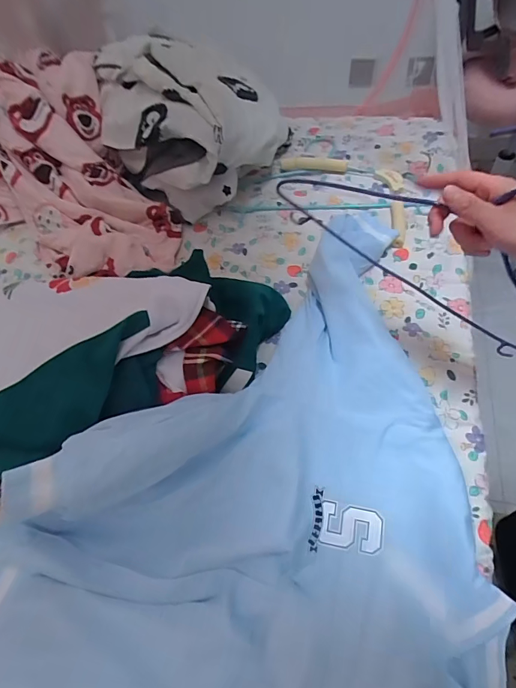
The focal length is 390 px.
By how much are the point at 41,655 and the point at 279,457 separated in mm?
303

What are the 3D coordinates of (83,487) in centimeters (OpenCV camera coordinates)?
(-16.9, 13.9, 38.1)

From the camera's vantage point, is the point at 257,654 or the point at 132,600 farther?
the point at 132,600

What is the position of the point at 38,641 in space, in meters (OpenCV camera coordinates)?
(-0.215, 0.290, 0.383)

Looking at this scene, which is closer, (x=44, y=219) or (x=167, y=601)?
(x=167, y=601)

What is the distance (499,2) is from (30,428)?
1262mm

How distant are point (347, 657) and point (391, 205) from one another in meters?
0.673

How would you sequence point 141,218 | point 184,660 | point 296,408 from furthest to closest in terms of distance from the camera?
point 141,218 → point 296,408 → point 184,660

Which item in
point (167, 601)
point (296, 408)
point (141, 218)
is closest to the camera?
point (167, 601)

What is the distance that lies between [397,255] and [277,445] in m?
0.401

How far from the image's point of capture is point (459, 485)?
1.527 ft

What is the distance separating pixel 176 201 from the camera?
0.716 m

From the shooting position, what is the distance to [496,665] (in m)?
0.397

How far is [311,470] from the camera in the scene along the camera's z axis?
1.588 ft

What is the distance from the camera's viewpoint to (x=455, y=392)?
549mm

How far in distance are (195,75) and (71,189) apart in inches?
12.15

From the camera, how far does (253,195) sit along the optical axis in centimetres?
80.2

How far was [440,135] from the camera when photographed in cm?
81.7

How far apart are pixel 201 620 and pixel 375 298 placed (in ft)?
1.609

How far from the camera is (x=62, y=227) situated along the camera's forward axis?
2.441 feet

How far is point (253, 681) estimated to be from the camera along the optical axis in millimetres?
368

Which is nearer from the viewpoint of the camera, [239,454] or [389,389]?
[239,454]

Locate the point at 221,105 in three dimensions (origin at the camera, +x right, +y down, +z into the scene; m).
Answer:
(-0.058, -0.377, 0.622)
